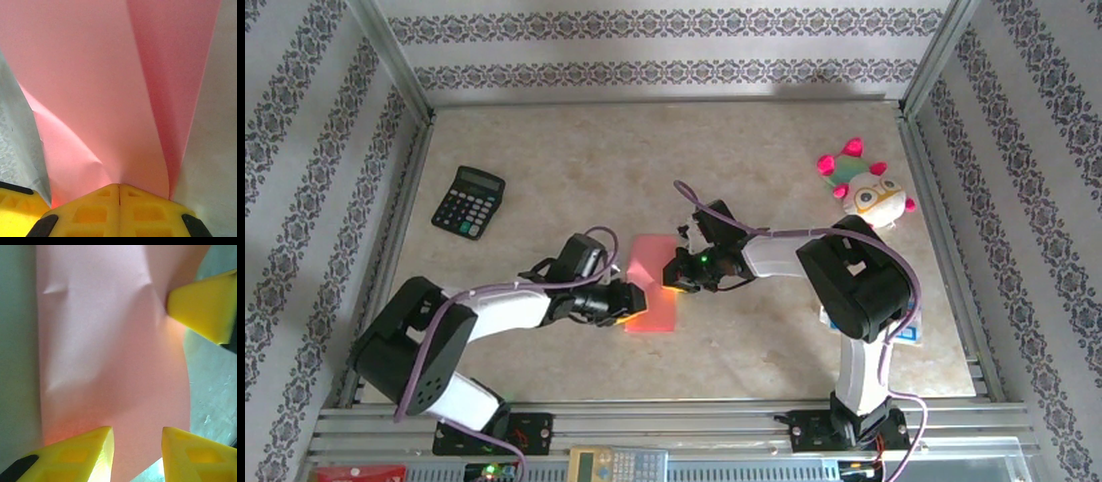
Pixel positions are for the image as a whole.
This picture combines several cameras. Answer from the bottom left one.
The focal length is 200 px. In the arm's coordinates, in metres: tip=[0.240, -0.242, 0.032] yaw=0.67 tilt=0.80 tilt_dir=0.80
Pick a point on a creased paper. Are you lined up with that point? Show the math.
Creased paper: pixel (109, 359)
Spot straight below the gripper: (110, 417)
Offset right in the picture ≈ 0.001 m
Offset up in the picture ≈ 0.034 m
Picture right, in the arm's axes = (cos(yaw), sin(yaw)) = (cos(0.67), sin(0.67)) = (0.784, 0.621)
Picture up, in the arm's axes = (-sin(yaw), cos(yaw)) = (-0.621, 0.784)
Move = offset right · picture right + offset up · picture up = 0.001 · (0.784, 0.621) + 0.034 · (-0.621, 0.784) = (-0.020, 0.027) m
Target = tip + move = (0.240, -0.242) + (-0.020, 0.027) = (0.220, -0.215) m
Length of the move = √((-0.020)² + 0.027²) = 0.034 m
Lined up (within 0.02 m)? 0.034 ≥ 0.02, so no
